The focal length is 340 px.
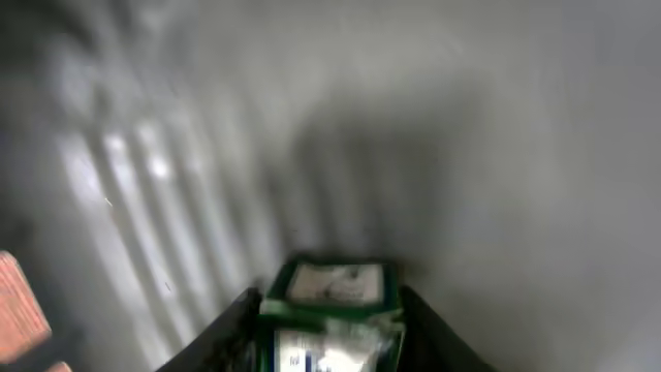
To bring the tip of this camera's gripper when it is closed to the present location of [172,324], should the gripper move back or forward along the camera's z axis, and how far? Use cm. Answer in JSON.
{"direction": "forward", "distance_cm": 2.8}

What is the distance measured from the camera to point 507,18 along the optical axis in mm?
90

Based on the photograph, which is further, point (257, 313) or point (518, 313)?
point (518, 313)

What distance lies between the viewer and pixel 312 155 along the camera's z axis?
4.14 inches

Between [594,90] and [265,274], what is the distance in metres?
0.114

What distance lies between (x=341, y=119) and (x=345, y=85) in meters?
0.010

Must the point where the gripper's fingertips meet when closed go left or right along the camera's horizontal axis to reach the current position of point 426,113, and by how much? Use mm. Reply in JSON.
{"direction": "right", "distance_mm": 29}

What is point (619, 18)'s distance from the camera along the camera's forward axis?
88 millimetres

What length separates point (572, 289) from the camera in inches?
4.19

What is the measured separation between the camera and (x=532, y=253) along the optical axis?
0.105 meters

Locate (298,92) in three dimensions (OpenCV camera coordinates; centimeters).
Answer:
(-1.0, -2.9, 10.1)

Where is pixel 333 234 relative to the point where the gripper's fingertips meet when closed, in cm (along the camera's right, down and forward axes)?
(0.1, -1.8, 1.4)

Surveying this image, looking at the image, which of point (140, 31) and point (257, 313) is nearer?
point (257, 313)

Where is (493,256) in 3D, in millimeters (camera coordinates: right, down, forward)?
(52, 22, 106)

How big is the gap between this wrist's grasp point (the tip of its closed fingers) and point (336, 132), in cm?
5.1

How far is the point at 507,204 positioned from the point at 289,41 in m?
0.082

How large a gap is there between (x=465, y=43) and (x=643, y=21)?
0.150 feet

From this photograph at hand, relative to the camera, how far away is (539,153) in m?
0.098

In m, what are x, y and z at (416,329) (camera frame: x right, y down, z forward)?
(0.019, 0.031, 0.073)

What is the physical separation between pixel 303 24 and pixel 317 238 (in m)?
0.066

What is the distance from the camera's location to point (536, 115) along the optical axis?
96 millimetres

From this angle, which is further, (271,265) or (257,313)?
(271,265)

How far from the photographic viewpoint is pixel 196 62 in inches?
4.03

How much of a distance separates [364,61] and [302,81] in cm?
1.9

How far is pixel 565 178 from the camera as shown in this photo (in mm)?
99
